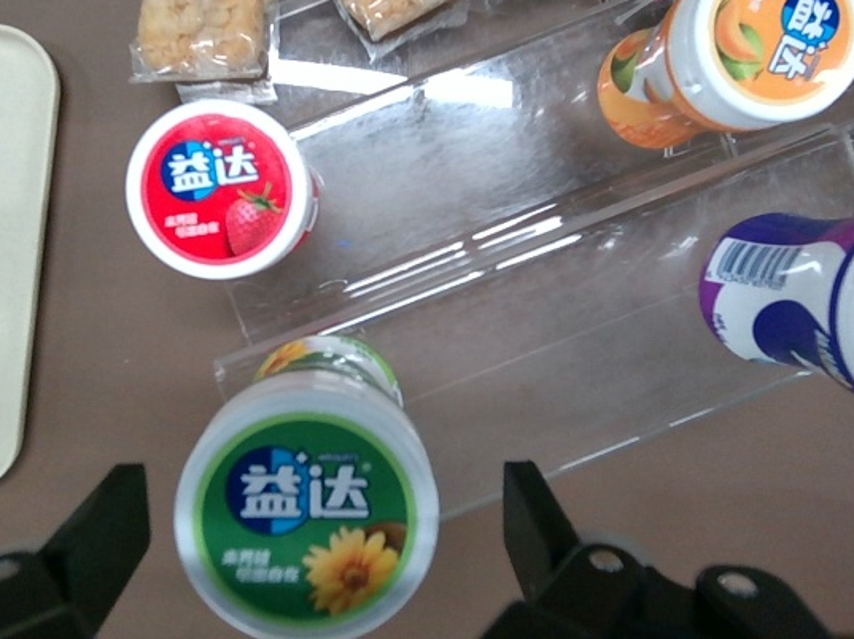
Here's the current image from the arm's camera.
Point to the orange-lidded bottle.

(753,32)

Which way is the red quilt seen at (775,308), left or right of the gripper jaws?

I don't see the red quilt anywhere in the frame.

